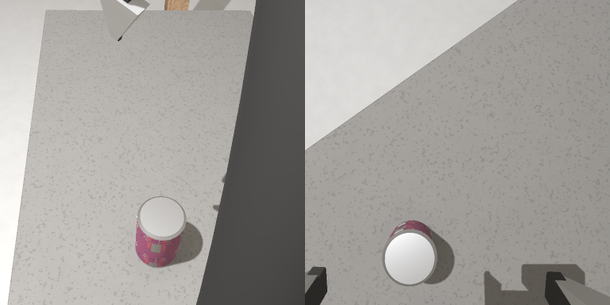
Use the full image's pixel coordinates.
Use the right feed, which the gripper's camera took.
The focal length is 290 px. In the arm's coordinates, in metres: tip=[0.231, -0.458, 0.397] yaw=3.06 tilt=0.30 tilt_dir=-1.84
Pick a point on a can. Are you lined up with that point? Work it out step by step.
Can: at (410, 254)
Going straight down, the gripper lands at: (422, 204)
Error right in the picture ≈ -0.017 m
Error up in the picture ≈ -0.059 m
Picture right, in the arm's axes = (cos(yaw), sin(yaw)) = (cos(3.06), sin(3.06)) = (-0.997, 0.082)
Picture up, in the arm's axes = (-sin(yaw), cos(yaw)) = (-0.082, -0.997)
Move = error right * picture right + error up * picture up = -0.017 * (-0.997, 0.082) + (-0.059) * (-0.082, -0.997) = (0.022, 0.057) m
New position = tip + move = (0.231, -0.458) + (0.022, 0.057) = (0.253, -0.401) m
Distance to move = sqrt(0.022^2 + 0.057^2) = 0.061 m
Lined up (within 0.02 m)? 0.061 >= 0.02, so no
